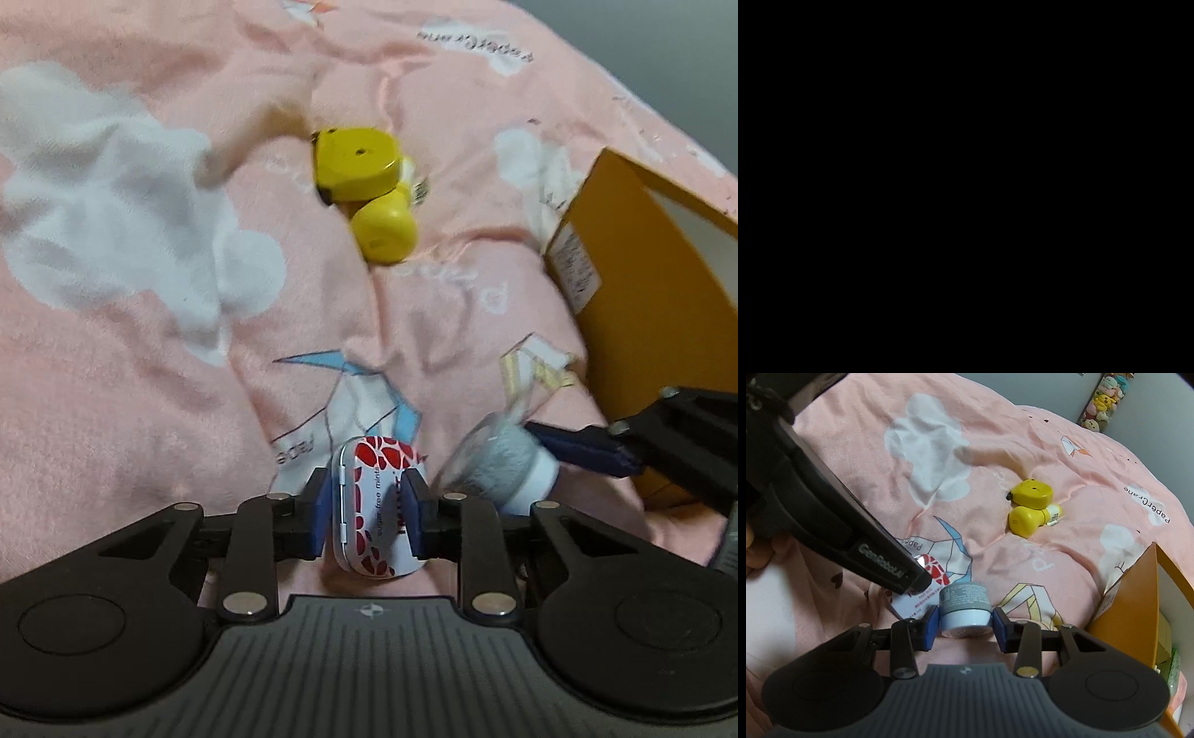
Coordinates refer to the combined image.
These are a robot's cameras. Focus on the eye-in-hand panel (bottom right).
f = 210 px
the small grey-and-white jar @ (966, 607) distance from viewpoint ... 12.8 centimeters
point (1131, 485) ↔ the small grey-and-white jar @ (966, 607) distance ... 62.6 centimeters
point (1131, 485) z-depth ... 44.0 centimeters
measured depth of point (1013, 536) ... 23.8 centimeters
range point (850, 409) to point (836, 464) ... 6.9 centimeters
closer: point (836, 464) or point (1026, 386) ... point (836, 464)
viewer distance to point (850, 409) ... 14.2 centimeters
